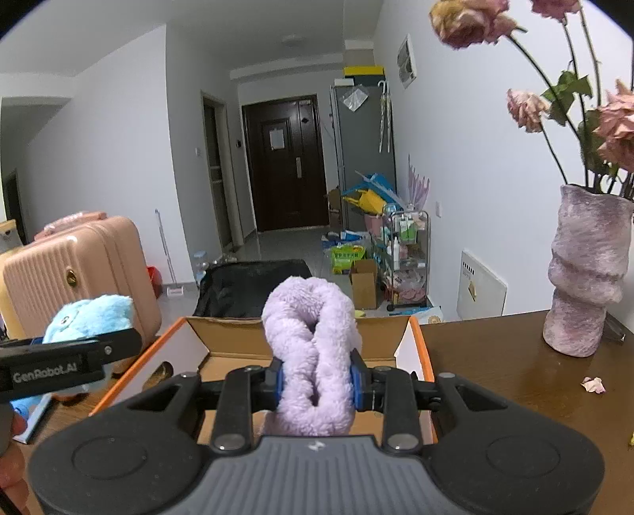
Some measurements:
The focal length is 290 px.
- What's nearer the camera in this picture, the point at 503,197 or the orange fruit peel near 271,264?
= orange fruit peel not found
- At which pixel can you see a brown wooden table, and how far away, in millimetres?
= 507,369, 327 mm
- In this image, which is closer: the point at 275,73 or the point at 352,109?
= point at 352,109
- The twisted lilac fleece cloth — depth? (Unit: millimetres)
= 127
